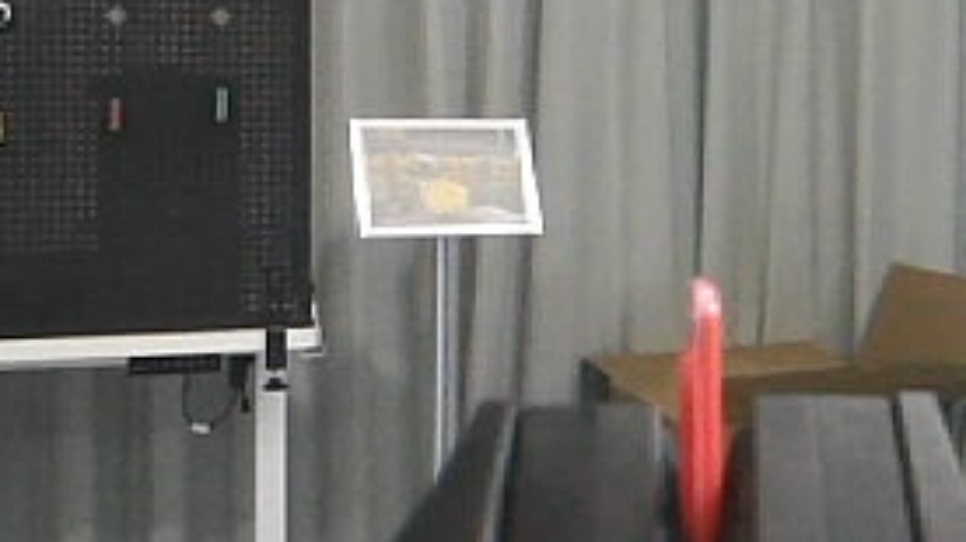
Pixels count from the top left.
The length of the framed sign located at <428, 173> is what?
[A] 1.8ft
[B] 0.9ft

[B] 0.9ft

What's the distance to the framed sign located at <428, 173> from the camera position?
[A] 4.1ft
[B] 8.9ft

[B] 8.9ft

